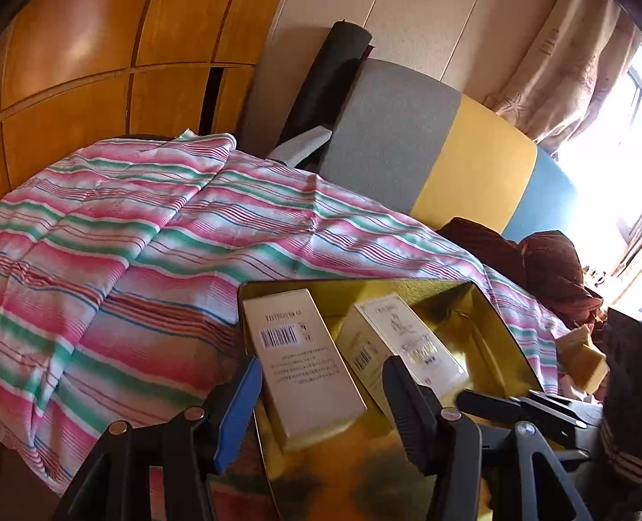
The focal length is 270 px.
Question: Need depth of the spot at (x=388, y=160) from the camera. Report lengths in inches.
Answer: 35.9 inches

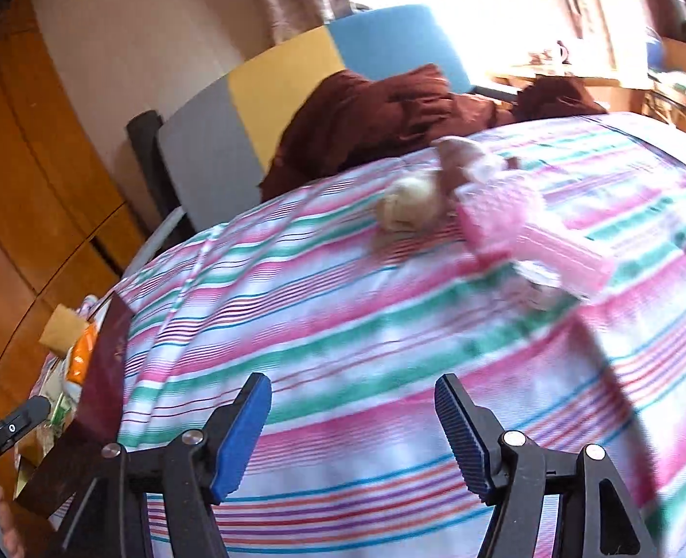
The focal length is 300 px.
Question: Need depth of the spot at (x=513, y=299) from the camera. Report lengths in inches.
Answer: 6.3 inches

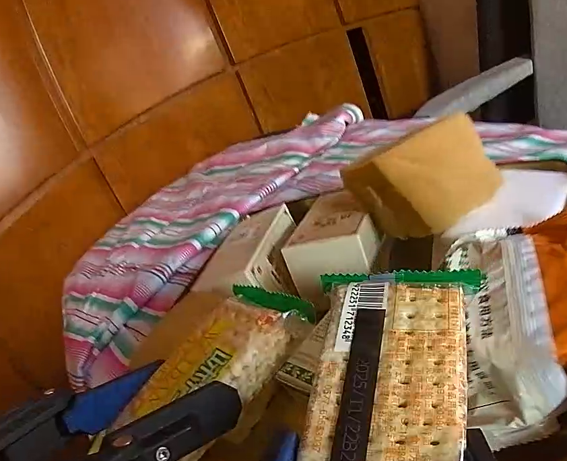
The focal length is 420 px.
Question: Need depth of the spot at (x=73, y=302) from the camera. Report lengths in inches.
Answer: 20.8 inches

